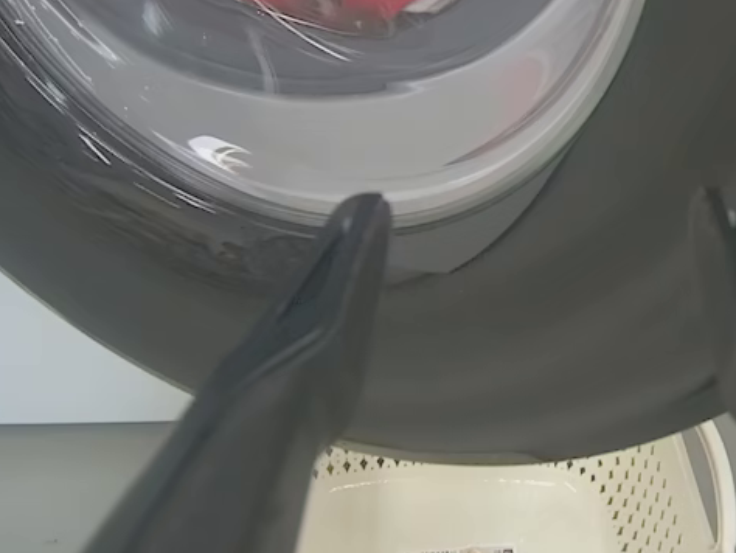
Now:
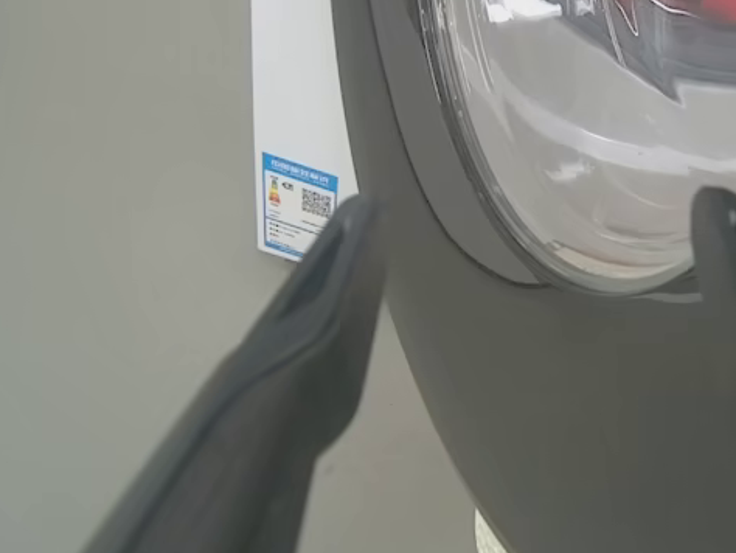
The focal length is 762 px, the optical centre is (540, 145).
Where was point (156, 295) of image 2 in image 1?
out of view
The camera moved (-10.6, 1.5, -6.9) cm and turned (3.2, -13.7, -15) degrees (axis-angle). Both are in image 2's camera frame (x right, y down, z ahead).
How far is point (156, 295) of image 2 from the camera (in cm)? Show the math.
Match in image 1: out of view, so can't triangulate
Estimated depth ≈ 60.5 cm
